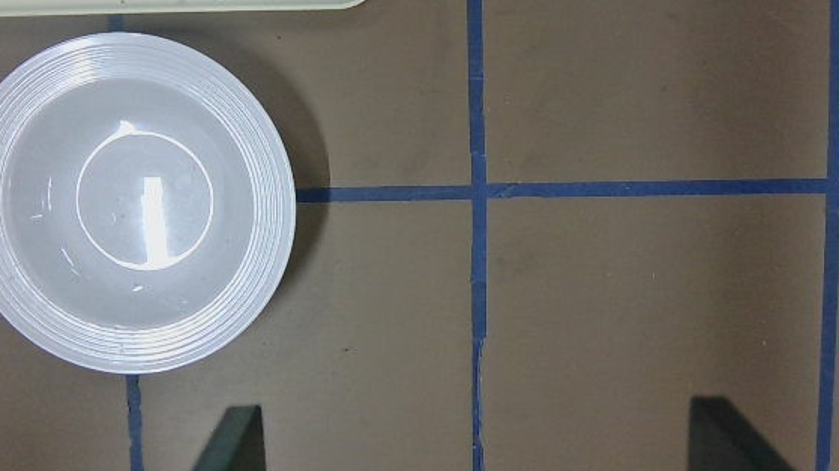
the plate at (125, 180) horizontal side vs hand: Left
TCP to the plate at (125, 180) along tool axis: 31.8 cm
